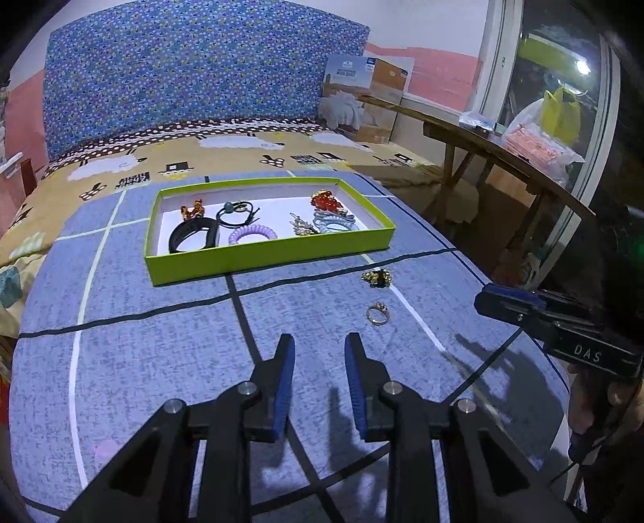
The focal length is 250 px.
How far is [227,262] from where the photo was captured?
21.6 centimetres

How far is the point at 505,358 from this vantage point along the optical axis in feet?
0.67

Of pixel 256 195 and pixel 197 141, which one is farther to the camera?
pixel 197 141

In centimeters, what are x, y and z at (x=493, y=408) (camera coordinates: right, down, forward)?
(15.6, 11.8, 15.6)

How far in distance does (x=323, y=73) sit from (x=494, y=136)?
113.7 cm

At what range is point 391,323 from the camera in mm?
217

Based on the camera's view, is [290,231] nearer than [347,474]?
No

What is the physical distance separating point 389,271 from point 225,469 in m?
0.24

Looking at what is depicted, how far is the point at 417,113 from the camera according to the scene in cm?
44.7

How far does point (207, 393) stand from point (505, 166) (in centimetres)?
97.9

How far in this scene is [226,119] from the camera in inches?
43.88

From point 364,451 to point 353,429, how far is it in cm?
1.8

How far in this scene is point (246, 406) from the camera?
0.07 m

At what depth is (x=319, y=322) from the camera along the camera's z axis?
20.4cm

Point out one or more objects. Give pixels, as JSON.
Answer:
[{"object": "ring", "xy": [377, 314]}]

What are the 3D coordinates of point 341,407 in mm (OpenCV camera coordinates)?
(16, 89, 152)

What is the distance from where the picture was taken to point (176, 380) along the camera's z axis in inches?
5.50

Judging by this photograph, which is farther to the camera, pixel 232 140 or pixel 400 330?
pixel 232 140
